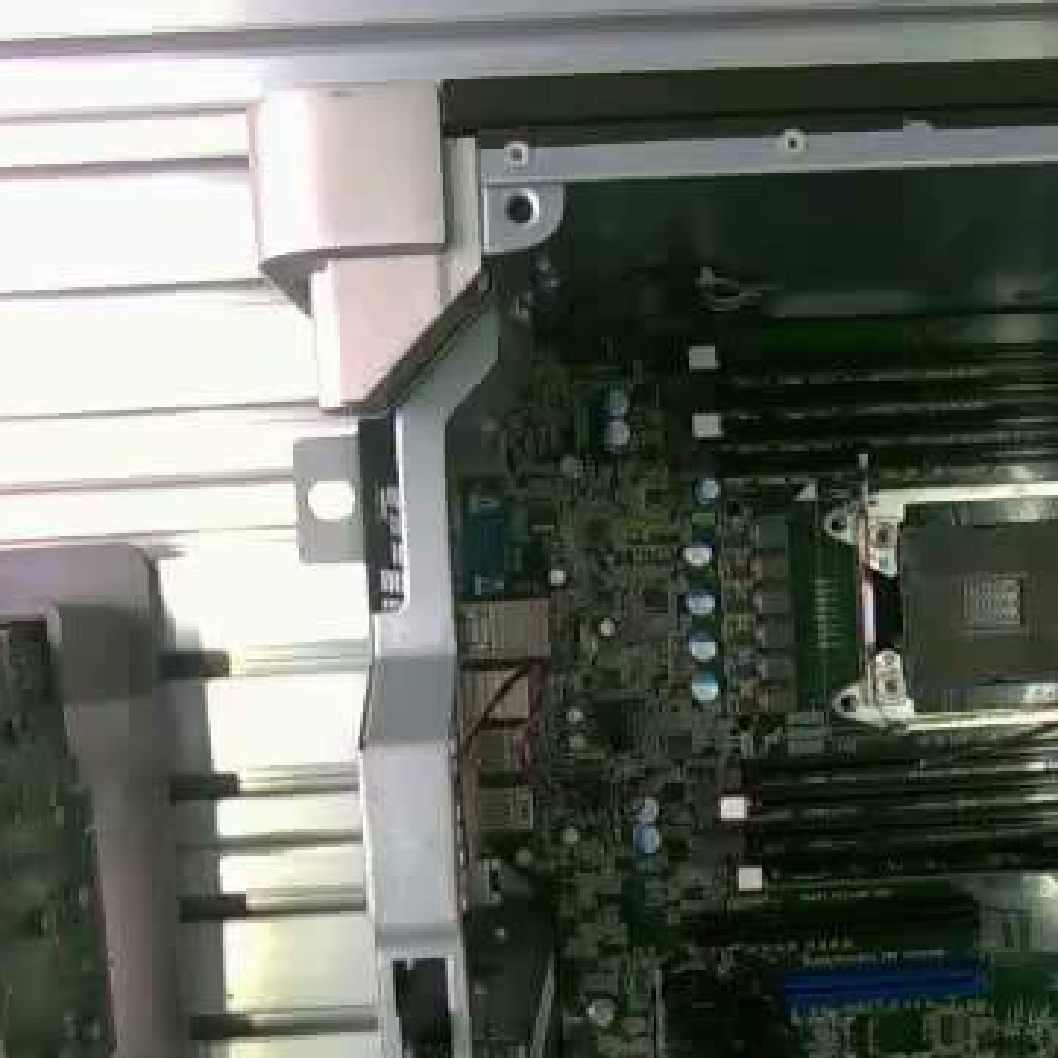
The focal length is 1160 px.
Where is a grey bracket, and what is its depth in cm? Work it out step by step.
Pixel: (364, 200)
Edges: (358, 85), (381, 410)
Span in the image = √((381 − 358)² + (410 − 85)²) = 326 px
Real span ≈ 5.7 cm
Depth = focal length × real span / span in the image = 1160 × 5.7 / 326 = 20.3 cm
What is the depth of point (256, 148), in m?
0.21
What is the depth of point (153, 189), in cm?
36.7
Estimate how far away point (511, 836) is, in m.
0.35
